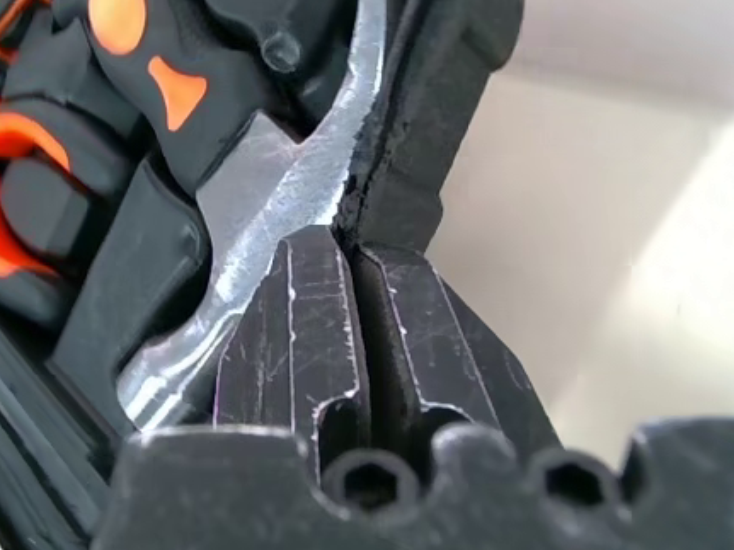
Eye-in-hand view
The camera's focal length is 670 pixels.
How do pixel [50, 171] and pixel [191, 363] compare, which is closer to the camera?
Pixel [191, 363].
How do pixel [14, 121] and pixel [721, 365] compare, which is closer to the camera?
Pixel [721, 365].
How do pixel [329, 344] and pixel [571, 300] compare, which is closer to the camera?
Pixel [329, 344].
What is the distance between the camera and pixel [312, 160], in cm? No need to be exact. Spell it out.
Eleven centimetres.
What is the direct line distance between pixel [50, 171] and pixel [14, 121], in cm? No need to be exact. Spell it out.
Two centimetres.
